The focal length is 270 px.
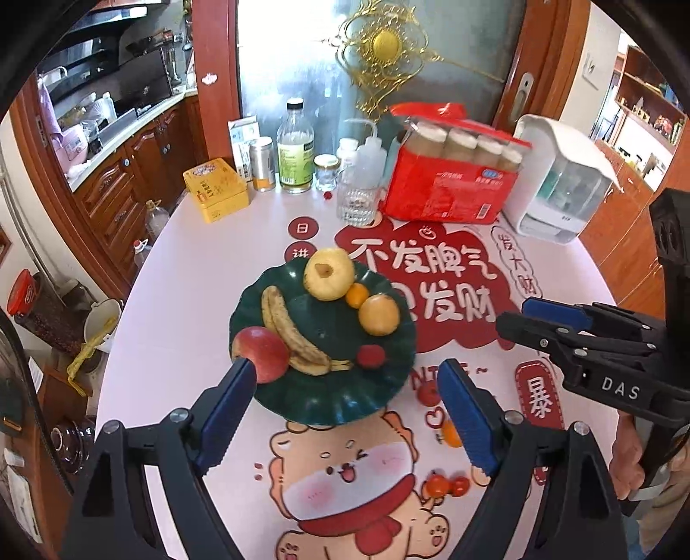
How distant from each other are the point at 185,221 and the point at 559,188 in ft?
2.764

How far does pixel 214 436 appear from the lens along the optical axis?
70 millimetres

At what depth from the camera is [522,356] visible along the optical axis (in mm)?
356

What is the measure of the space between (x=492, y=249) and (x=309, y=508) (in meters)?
0.561

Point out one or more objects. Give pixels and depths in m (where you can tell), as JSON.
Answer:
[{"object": "red apple", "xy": [261, 353], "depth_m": 0.259}, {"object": "banana", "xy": [293, 334], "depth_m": 0.309}, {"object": "glass", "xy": [357, 206]}, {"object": "green plate", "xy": [341, 401], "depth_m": 0.293}, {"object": "small red fruit", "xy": [371, 356], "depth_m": 0.309}, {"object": "red pack", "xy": [453, 190], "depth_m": 0.442}]

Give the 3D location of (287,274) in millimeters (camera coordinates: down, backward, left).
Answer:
(-26, -379, 81)

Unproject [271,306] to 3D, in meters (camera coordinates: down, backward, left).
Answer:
(0.018, -0.330, 0.093)

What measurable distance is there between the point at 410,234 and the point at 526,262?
284mm

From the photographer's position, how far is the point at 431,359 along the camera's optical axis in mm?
347

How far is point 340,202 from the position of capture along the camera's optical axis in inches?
18.23

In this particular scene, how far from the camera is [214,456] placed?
6.7cm

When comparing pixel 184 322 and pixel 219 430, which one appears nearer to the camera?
pixel 219 430

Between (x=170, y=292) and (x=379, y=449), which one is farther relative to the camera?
(x=170, y=292)

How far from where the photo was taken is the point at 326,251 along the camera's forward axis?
1.141 ft

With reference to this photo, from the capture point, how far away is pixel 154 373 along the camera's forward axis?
11.42 inches

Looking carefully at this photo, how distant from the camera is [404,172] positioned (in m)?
0.419

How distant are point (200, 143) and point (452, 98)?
1892mm
